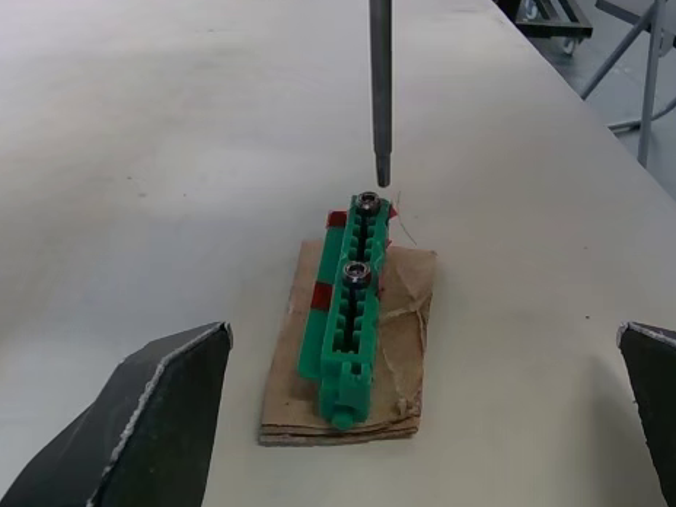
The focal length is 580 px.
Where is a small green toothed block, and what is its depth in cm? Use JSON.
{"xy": [341, 332], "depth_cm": 9.4}
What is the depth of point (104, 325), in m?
0.111
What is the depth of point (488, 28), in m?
0.217
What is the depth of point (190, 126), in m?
0.163
